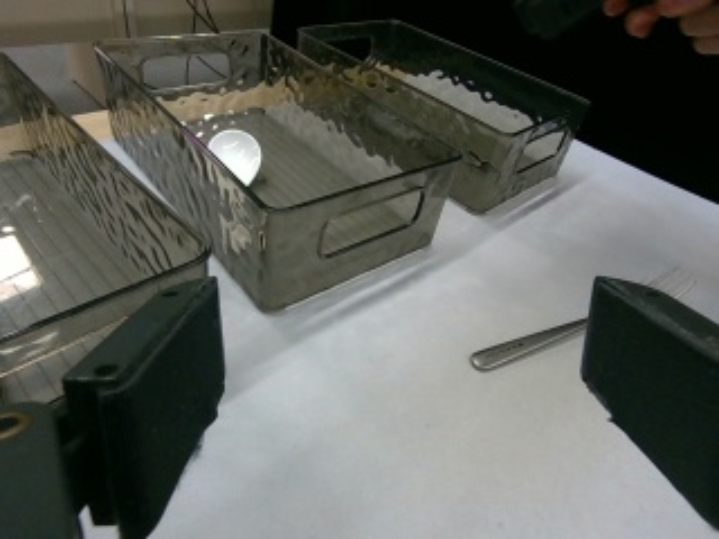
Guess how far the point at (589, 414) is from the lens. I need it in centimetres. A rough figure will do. Looks like 28 cm.
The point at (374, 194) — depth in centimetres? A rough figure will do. It's about 28 cm away.
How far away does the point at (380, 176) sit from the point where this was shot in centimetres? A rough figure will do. Maybe 40 cm.
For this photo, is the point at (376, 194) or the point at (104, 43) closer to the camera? The closer one is the point at (376, 194).
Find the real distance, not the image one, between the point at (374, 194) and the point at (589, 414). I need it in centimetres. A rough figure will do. approx 18 cm
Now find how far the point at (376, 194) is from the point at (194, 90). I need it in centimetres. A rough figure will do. 26 cm
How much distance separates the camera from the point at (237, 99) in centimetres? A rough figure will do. The camera is 48 cm from the point at (237, 99).
